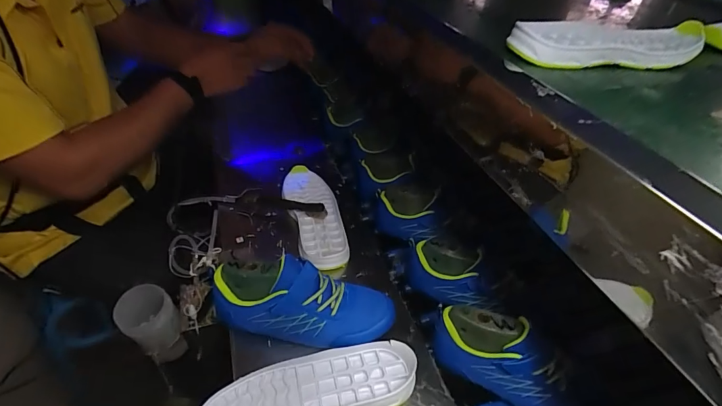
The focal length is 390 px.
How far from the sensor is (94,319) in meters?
0.85

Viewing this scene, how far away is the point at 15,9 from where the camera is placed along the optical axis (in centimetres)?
54.6

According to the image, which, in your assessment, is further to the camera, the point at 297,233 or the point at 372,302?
the point at 297,233

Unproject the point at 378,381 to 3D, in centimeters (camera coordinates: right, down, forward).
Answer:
(2.0, 21.2, 46.1)

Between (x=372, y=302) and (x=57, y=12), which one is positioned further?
(x=57, y=12)

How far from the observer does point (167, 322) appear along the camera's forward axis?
57.0 cm

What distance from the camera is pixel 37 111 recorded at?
20.57 inches

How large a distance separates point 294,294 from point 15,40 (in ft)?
1.77

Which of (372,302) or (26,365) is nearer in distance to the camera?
(372,302)

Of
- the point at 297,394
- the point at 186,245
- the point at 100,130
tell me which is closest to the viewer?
the point at 297,394

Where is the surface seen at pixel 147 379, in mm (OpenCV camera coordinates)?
(-543, 450, 987)

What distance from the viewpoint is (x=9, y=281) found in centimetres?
79.6

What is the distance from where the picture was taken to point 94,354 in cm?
95.5

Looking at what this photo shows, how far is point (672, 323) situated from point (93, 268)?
1.00 metres

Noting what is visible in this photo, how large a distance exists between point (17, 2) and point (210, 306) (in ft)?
1.68

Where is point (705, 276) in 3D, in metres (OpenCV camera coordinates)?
(0.187, 0.040, 0.210)

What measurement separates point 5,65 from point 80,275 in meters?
0.44

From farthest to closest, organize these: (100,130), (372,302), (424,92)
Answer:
1. (424,92)
2. (100,130)
3. (372,302)

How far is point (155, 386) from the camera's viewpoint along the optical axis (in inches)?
38.89

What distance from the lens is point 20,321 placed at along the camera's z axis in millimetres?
820

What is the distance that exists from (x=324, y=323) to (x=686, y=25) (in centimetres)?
58.1

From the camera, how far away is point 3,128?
0.50 metres

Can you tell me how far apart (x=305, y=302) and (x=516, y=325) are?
26.1 centimetres
